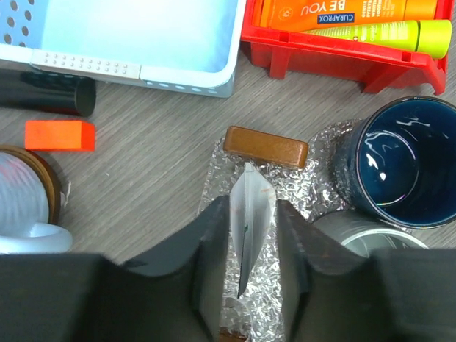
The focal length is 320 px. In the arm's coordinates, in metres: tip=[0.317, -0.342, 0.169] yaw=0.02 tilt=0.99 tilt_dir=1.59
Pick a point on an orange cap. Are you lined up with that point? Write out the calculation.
Orange cap: pixel (420, 10)
Spot straight below the gripper: (250, 205)
Gap right in the image ~ 0.133 m
Gap up in the image ~ 0.152 m
Image right, in the arm's axes = (cos(yaw), sin(yaw)) = (cos(0.02), sin(0.02)) = (1.000, 0.020)
Image up, in the arm's axes = (-sin(yaw), cos(yaw)) = (-0.020, 1.000)
Move = gap right * image right + gap up * image up = 0.133 * (1.000, 0.020) + 0.152 * (-0.020, 1.000) = (0.130, 0.155) m
New position = tip + move = (0.317, -0.342) + (0.130, 0.155) = (0.447, -0.187) m
Length of the move = sqrt(0.130**2 + 0.155**2) = 0.202 m
Lined up (within 0.02 m)? 0.202 >= 0.02, so no
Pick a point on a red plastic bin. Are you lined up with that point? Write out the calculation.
Red plastic bin: pixel (281, 51)
Spot straight below the gripper: (250, 205)
Gap right in the image ~ 0.022 m
Gap up in the image ~ 0.118 m
Image right, in the arm's axes = (cos(yaw), sin(yaw)) = (cos(0.02), sin(0.02)) = (1.000, 0.020)
Image up, in the arm's axes = (-sin(yaw), cos(yaw)) = (-0.020, 1.000)
Move = gap right * image right + gap up * image up = 0.022 * (1.000, 0.020) + 0.118 * (-0.020, 1.000) = (0.020, 0.118) m
New position = tip + move = (0.317, -0.342) + (0.020, 0.118) = (0.337, -0.224) m
Length of the move = sqrt(0.020**2 + 0.118**2) = 0.120 m
Lined up (within 0.02 m)? 0.120 >= 0.02, so no
